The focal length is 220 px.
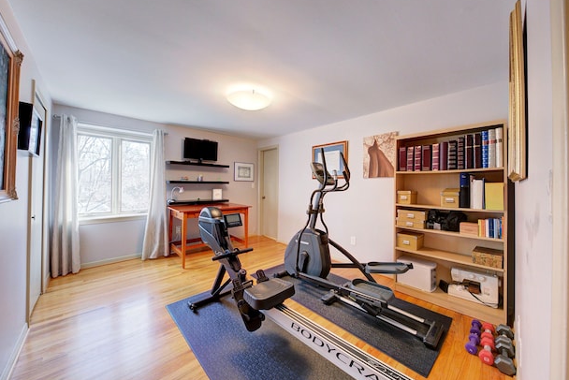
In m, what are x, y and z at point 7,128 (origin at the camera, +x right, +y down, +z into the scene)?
(-1.53, -0.34, 1.17)

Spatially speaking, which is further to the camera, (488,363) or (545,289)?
(488,363)

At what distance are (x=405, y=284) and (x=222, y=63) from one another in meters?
2.89

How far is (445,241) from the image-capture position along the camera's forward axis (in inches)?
95.7

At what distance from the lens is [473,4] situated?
1.20 meters

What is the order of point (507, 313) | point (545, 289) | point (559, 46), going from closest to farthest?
point (559, 46), point (545, 289), point (507, 313)

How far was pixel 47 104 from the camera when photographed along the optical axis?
2307 millimetres

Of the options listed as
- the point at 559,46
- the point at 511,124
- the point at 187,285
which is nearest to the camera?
the point at 559,46

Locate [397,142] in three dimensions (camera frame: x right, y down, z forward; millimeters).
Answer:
(1313, -556, 2532)

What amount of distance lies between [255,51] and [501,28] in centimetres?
162

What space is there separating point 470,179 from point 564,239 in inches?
85.4

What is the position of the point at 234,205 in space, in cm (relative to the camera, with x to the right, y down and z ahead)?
(-91, 27, 393)

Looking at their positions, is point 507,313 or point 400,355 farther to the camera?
point 507,313

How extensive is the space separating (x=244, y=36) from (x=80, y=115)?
2.92m

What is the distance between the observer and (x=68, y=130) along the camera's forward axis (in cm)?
278

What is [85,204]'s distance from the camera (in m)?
3.16

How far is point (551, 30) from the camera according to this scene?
1.49 ft

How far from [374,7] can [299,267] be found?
7.69 feet

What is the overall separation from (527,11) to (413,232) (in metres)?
2.18

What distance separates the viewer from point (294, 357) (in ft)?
5.16

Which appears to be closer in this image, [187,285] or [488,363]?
[488,363]

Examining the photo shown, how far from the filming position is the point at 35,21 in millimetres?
1349

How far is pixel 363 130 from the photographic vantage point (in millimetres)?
3157
